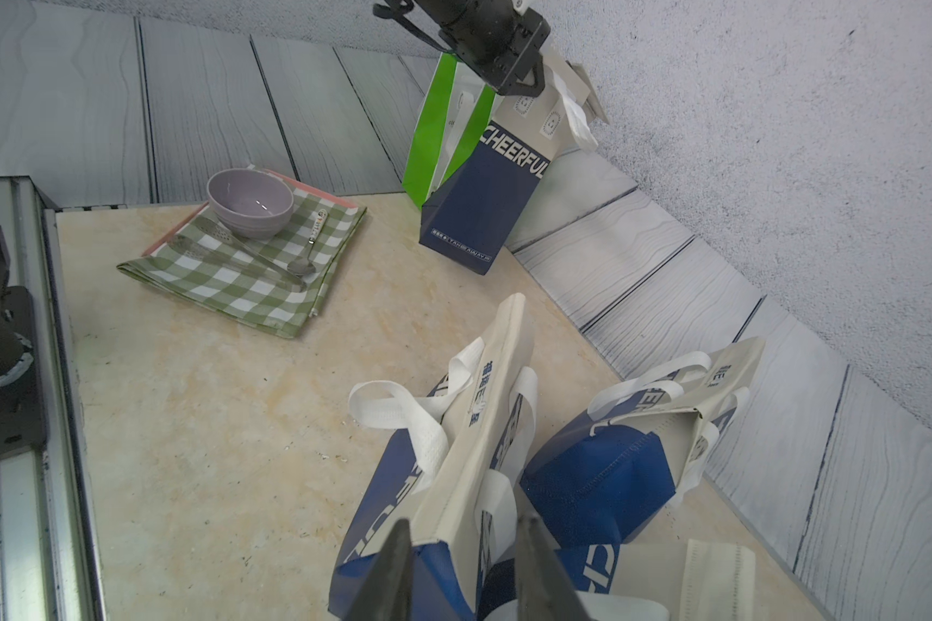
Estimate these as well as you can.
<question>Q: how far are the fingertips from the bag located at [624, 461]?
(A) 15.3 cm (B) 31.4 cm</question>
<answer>B</answer>
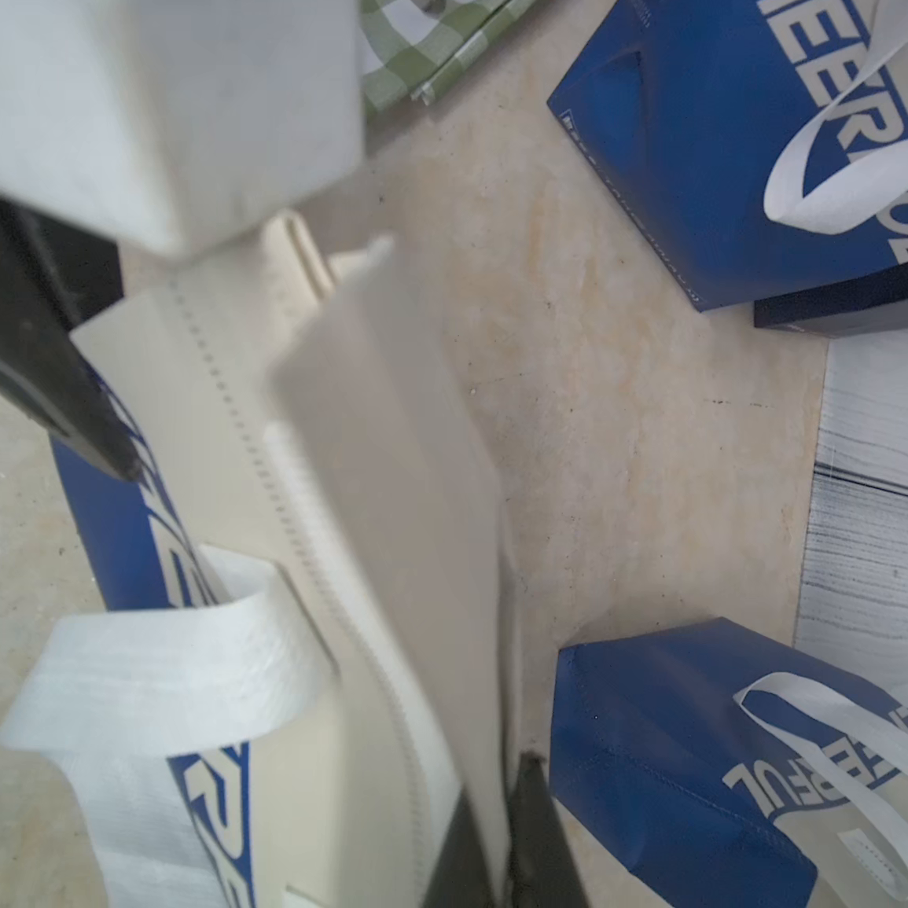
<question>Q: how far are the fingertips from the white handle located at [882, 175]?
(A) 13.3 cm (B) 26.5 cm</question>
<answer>B</answer>
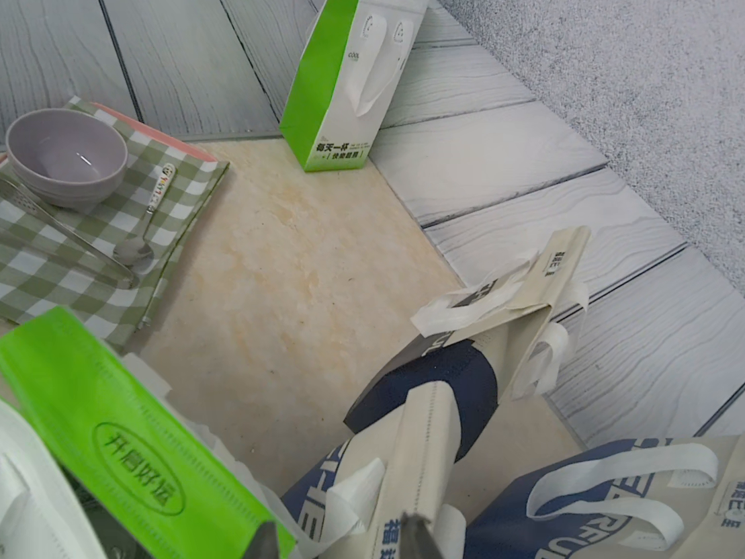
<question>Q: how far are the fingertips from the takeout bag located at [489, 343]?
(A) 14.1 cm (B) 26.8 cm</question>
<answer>B</answer>
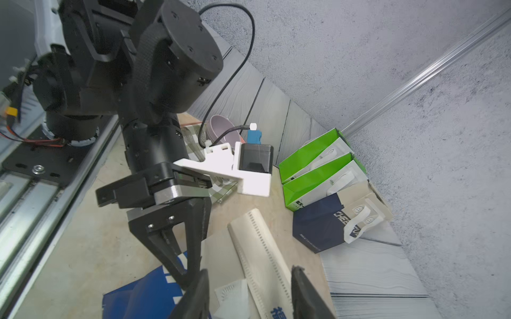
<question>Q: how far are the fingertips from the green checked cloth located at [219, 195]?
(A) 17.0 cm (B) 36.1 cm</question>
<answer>B</answer>
